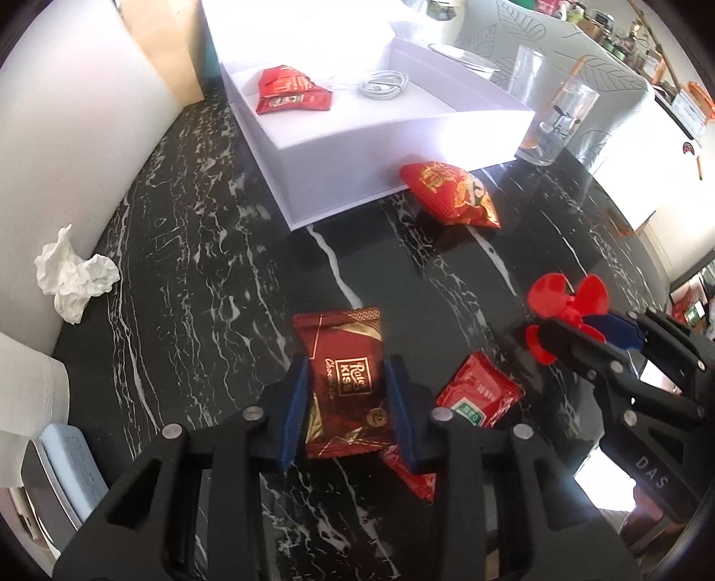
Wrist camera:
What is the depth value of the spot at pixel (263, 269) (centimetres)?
Around 15.3 cm

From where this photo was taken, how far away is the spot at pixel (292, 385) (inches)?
Around 3.7 in

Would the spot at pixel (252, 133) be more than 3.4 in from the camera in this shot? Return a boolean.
True

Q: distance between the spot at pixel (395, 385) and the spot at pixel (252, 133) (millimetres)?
Around 178 mm

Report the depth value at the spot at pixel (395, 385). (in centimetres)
Around 9.6 cm

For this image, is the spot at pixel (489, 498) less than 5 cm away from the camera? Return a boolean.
False

